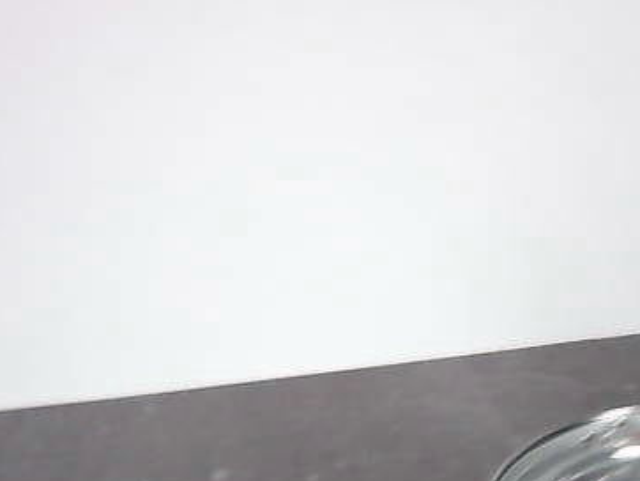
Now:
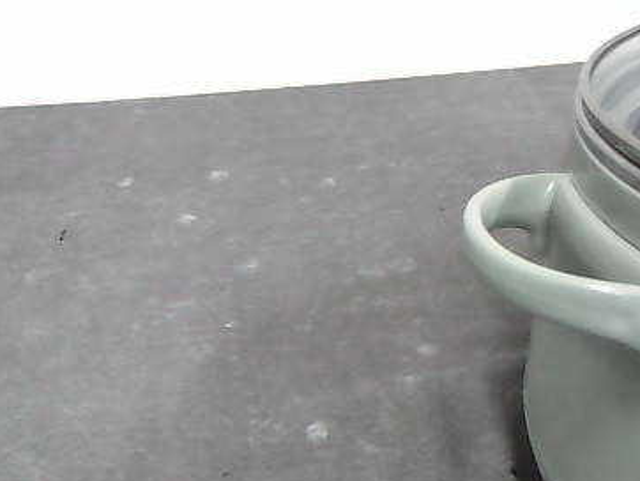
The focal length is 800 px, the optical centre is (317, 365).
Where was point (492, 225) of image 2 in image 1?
out of view
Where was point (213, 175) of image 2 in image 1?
[215, 477]
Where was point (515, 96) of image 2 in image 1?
[463, 387]
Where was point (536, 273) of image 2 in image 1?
out of view
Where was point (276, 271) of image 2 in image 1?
out of view
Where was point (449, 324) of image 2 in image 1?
out of view
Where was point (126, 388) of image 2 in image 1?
out of view
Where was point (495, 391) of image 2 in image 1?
out of view
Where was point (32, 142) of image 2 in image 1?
[59, 443]
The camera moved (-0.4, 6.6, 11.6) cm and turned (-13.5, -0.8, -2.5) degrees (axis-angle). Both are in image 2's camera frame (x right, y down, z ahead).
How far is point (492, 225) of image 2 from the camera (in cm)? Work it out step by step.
Same point in image 1: out of view, so can't triangulate
Depth by eye ≈ 22.0 cm
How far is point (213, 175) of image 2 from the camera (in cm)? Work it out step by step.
Same point in image 1: (215, 477)
Lens distortion: small
With the camera's turn undone = (215, 477) rotated by (13.5, 0.8, 2.5) degrees = (226, 283)
Parallax in y = 283 - 175 = 108 px
Pixels from centre = 283 - 365 = -82 px
Depth = (focal length * move down - pixels from centre * move ahead) / parallax = (800 * 6.6 - (-82) * 11.6) / 108 = (5280 - (-951.2)) / 108 = 6231.2 / 108 = 57.7 cm
